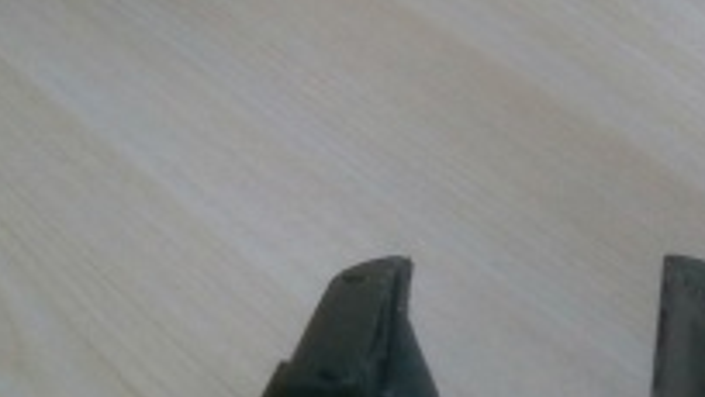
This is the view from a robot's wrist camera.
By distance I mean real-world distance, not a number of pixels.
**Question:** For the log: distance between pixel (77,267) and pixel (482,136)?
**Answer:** 9.9 cm

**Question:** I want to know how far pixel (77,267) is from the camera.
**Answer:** 17.8 cm

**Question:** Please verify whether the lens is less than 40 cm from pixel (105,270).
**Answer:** yes

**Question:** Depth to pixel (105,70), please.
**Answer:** 20.6 cm

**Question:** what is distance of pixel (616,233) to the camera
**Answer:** 17.1 cm

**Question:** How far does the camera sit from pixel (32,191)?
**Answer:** 18.9 cm

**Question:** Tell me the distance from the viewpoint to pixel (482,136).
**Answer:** 18.8 cm

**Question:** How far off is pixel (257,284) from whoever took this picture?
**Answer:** 17.2 cm

